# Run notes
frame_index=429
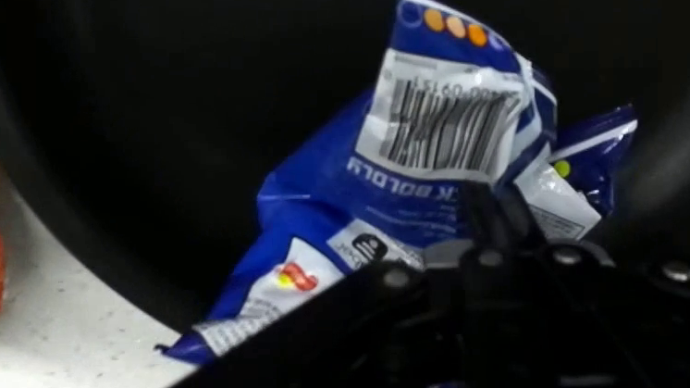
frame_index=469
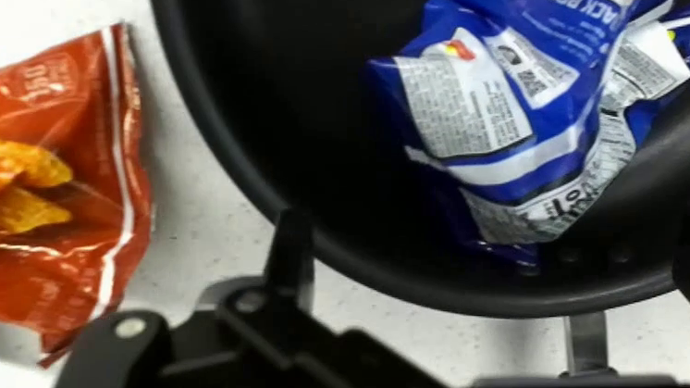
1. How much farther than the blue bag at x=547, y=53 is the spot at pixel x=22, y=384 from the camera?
Estimated 10.1 cm.
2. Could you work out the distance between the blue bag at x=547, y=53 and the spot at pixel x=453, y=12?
Close to 3.7 cm.
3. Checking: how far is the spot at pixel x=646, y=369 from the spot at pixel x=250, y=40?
Looks like 28.8 cm.
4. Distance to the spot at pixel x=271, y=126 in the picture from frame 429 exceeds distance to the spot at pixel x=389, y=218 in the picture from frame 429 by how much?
6.6 cm, approximately.
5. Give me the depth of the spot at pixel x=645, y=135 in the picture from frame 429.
I'd say 25.1 cm.
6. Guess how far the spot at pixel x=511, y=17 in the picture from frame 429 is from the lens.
The camera is 22.8 cm from the spot at pixel x=511, y=17 in the picture from frame 429.
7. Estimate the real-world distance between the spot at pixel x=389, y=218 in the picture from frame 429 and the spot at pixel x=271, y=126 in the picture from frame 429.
Roughly 8.2 cm in a straight line.
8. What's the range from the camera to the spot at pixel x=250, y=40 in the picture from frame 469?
The camera is 24.1 cm from the spot at pixel x=250, y=40 in the picture from frame 469.
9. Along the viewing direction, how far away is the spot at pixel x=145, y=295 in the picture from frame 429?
The depth is 20.7 cm.
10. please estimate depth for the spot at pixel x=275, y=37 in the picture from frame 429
I'd say 22.5 cm.
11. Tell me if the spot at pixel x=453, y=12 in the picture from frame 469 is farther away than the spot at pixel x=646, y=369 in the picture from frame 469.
no
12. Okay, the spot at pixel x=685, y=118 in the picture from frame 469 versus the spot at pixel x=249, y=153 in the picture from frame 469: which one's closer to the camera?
Closer: the spot at pixel x=249, y=153 in the picture from frame 469
